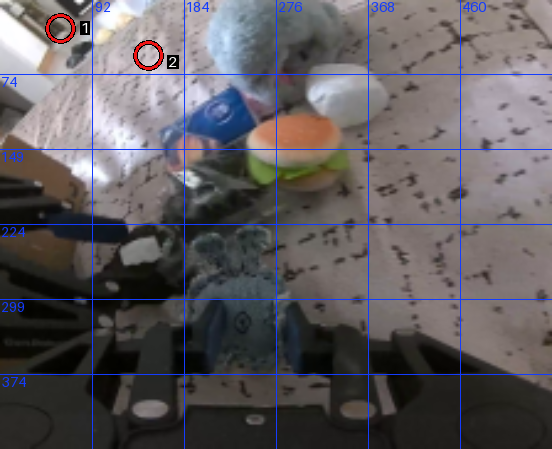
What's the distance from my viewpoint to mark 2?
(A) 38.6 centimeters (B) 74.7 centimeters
(A)
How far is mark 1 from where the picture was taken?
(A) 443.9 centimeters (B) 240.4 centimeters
(B)
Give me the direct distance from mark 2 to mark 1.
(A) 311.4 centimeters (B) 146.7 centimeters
(A)
